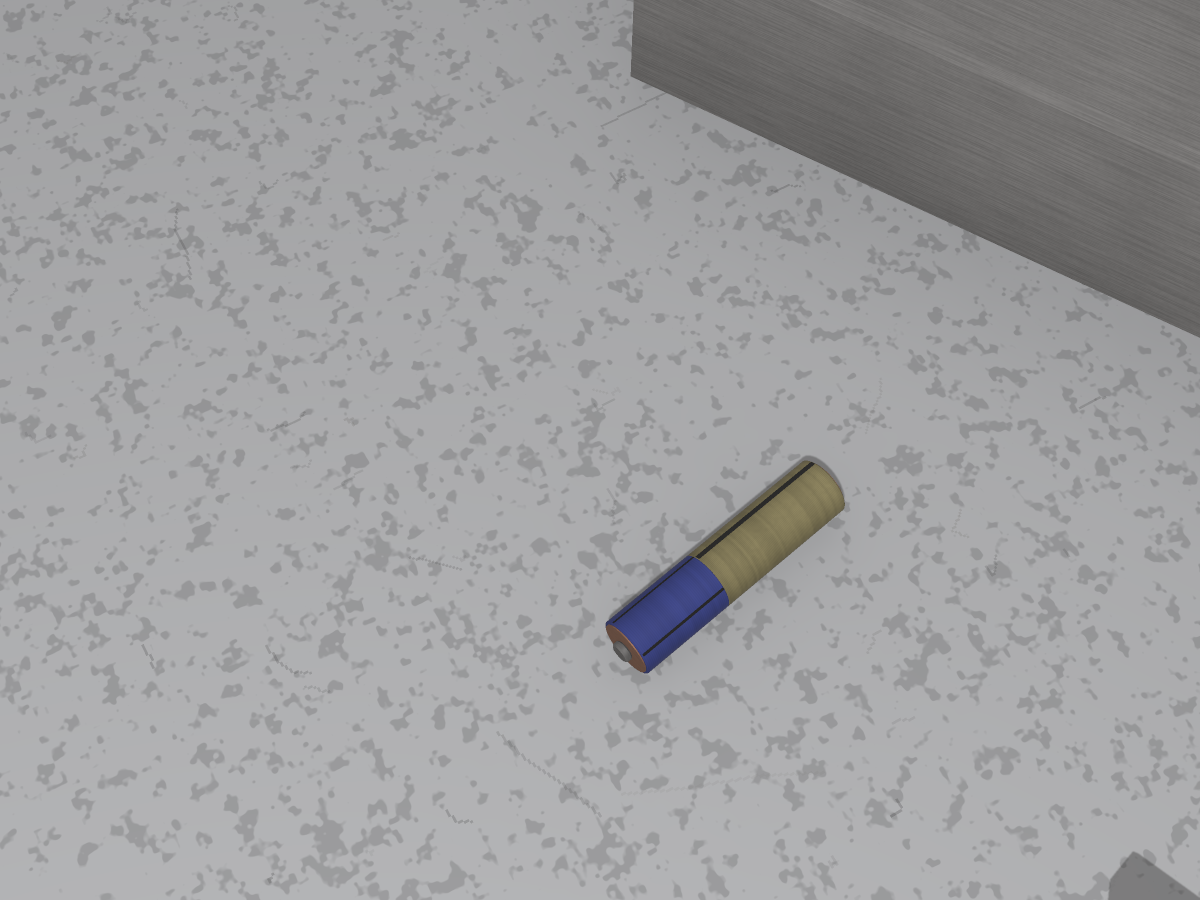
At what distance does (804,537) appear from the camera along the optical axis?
280 millimetres

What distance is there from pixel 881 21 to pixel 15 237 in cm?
15.8

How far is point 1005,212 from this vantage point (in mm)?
305

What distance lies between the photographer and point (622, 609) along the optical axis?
0.273 meters

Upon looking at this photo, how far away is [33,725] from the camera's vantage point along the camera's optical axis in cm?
27.2

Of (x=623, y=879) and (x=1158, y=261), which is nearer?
(x=623, y=879)

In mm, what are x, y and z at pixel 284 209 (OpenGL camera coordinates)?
(-58, 44, -315)

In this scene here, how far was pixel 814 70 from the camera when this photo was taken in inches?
11.81

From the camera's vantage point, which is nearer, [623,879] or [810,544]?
[623,879]

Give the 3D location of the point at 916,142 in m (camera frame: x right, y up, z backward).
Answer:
(0.055, 0.054, -0.302)

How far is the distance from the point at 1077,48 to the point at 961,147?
0.051 metres

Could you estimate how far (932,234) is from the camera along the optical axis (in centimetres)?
31.4

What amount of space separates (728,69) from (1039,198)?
0.198 feet

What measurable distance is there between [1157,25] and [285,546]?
193 mm

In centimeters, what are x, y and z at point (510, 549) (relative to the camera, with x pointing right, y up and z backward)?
(-1.5, -1.7, -28.6)

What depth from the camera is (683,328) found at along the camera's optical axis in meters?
0.305

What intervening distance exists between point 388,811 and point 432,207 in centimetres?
11.2

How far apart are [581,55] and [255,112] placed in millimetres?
63

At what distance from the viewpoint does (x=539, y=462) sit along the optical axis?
0.293 metres

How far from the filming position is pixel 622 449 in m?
0.294
